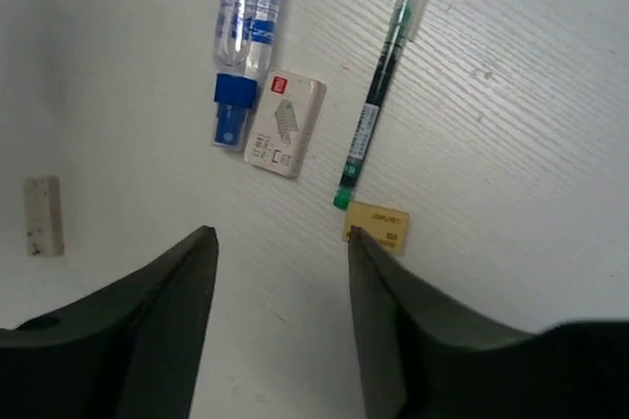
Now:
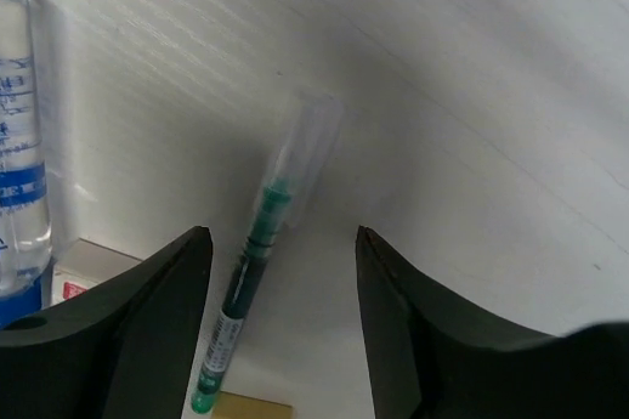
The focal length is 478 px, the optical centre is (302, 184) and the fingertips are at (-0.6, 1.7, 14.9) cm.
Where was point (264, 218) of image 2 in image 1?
[397, 26]
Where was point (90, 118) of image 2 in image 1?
out of view
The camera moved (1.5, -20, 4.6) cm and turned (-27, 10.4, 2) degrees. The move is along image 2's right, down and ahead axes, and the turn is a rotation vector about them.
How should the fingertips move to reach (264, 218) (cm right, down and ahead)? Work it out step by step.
In image 1: (397, 26)
Lens distortion: small
Without the rotation = (397, 26) rotated by (27, -10.4, -2) degrees = (312, -294)
Parallax in y = -294 − 218 = -512 px
Pixels from centre = -294 − 184 = -478 px
Depth = (focal length × move down − pixels from centre × move ahead) ÷ parallax = (478 × (-20) − (-478) × 4.6) ÷ (-512) = (-9560 − (-2198.8)) ÷ (-512) = -7361.2 ÷ (-512) = 14.4 cm
Right of the camera = (x − centre x) × depth ÷ focal length = (264 − 302) × 14.4 ÷ 478 = -1.1 cm
Down from the camera = (y − centre y) × depth ÷ focal length = (218 − 184) × 14.4 ÷ 478 = 1.0 cm
From the fingertips = (right, down, depth) − fingertips = (-1.1, 1.0, 14.4) − (-0.6, 1.7, 14.9) = (-0.5, -0.7, -0.5) cm
Is that point where the fingertips would close? yes
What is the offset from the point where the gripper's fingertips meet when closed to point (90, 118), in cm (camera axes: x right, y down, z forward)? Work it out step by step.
In image 1: out of view, so can't triangulate
Estimated depth ≈ 13.8 cm
Right of the camera = (x − centre x) × depth ÷ focal length = (90 − 302) × 13.8 ÷ 478 = -6.1 cm
Down from the camera = (y − centre y) × depth ÷ focal length = (118 − 184) × 13.8 ÷ 478 = -1.9 cm
From the fingertips = (right, down, depth) − fingertips = (-6.1, -1.9, 13.8) − (-0.6, 1.7, 14.9) = (-5.5, -3.6, -1.1) cm
Is that point where the fingertips would close? no
